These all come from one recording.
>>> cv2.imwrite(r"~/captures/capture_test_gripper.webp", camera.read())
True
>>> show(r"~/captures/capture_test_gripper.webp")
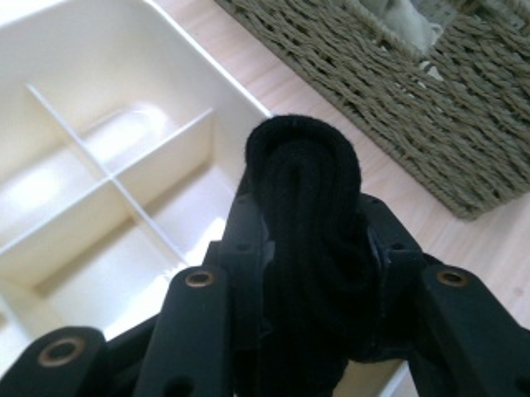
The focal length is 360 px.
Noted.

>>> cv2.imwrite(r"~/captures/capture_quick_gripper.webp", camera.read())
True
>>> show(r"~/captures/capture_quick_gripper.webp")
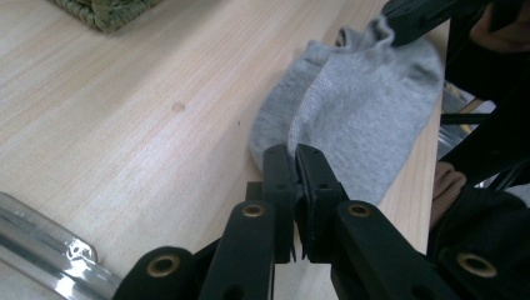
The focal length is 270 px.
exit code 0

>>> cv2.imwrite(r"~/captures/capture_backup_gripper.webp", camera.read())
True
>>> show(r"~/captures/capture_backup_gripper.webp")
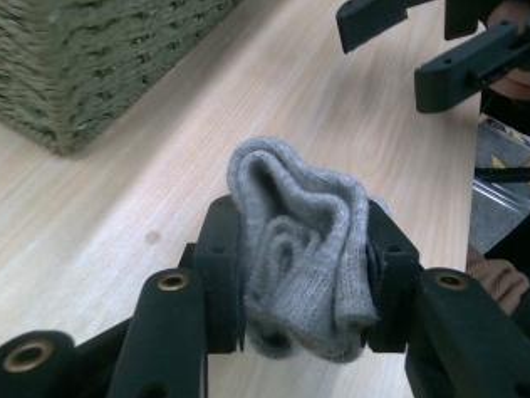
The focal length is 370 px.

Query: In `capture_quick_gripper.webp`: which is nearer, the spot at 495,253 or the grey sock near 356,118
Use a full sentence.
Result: Between the grey sock near 356,118 and the spot at 495,253, the nearer to the camera turns out to be the grey sock near 356,118.
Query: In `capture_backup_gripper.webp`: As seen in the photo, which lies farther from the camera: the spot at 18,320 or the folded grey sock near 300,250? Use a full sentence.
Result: Of the spot at 18,320 and the folded grey sock near 300,250, the one with the larger depth is the spot at 18,320.
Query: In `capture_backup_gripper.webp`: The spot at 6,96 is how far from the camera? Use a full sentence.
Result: The estimated depth of the spot at 6,96 from the camera is 145 mm.
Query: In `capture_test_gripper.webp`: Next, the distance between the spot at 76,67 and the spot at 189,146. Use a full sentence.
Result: The direct distance between the spot at 76,67 and the spot at 189,146 works out to 66 mm.
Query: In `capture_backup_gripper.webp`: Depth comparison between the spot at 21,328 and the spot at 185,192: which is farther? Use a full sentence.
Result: As for the spot at 21,328 and the spot at 185,192, the farther away is the spot at 185,192.
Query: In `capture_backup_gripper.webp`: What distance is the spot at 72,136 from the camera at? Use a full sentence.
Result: The spot at 72,136 is at a depth of 153 mm.
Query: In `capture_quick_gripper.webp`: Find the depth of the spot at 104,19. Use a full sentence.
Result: From where the picture was taken, the spot at 104,19 is about 129 mm away.
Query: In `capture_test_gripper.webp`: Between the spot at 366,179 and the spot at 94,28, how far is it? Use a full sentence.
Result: A straight line from the spot at 94,28 to the spot at 366,179 would be 173 mm long.
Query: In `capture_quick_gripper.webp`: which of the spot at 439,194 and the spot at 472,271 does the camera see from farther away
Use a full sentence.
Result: In terms of distance to the camera, between the spot at 439,194 and the spot at 472,271 the larger belongs to the spot at 439,194.
